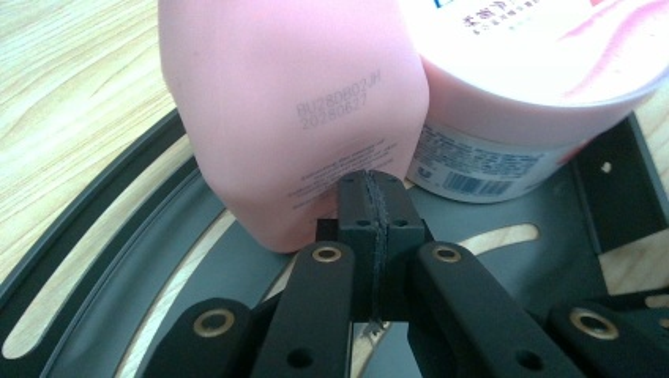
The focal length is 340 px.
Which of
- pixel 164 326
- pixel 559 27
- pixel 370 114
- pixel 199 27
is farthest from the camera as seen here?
pixel 164 326

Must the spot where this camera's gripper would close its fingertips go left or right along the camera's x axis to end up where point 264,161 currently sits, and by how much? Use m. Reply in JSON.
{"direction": "left", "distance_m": 0.027}

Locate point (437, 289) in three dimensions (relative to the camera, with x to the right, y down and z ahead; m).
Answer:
(0.019, 0.018, 0.063)

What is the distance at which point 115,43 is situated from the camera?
210mm

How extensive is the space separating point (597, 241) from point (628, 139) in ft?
0.147

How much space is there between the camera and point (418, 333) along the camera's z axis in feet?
0.249

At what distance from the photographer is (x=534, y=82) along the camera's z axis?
96 mm

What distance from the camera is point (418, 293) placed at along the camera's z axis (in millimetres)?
73

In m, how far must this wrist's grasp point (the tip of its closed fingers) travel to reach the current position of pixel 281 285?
0.055

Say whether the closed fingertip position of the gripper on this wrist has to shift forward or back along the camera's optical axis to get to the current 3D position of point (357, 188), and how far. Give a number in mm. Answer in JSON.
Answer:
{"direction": "back", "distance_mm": 20}

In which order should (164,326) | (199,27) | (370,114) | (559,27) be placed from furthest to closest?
(164,326)
(559,27)
(370,114)
(199,27)

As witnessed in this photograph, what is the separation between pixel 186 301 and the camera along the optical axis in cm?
14.3

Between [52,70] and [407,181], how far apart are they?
217 millimetres

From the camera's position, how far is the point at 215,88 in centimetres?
7.3

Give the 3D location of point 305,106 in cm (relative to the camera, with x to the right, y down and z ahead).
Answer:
(-0.6, -1.8, 7.4)

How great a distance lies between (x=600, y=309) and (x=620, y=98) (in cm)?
6.8

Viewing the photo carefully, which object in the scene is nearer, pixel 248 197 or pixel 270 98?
pixel 270 98

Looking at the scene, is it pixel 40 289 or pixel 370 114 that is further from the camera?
pixel 40 289

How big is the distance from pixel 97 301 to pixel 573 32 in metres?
0.200

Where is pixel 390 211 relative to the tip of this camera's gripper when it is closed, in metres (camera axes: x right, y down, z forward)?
(0.004, -0.002, -0.030)

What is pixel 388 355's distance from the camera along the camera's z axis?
13.2cm

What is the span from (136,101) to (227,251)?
0.348ft

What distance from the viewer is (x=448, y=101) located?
0.104m

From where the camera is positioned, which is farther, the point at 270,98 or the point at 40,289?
the point at 40,289

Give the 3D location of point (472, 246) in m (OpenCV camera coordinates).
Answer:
(0.060, 0.025, 0.149)

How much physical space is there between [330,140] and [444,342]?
0.163ft

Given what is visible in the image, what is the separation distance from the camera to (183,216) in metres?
0.158
